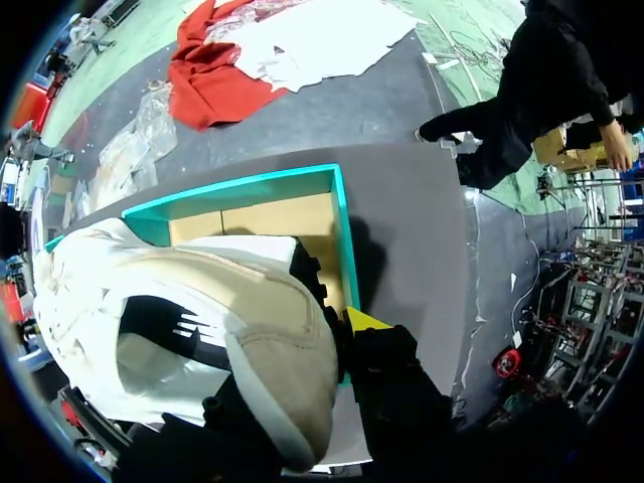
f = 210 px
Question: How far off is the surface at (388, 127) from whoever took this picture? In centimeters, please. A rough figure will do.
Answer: 114 centimeters

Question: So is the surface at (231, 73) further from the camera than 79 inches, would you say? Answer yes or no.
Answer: No

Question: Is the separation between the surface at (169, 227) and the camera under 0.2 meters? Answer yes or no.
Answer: No

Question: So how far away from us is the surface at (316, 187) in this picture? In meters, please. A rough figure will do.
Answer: 0.32 meters

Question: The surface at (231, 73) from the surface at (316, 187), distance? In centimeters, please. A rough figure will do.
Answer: 144 centimeters

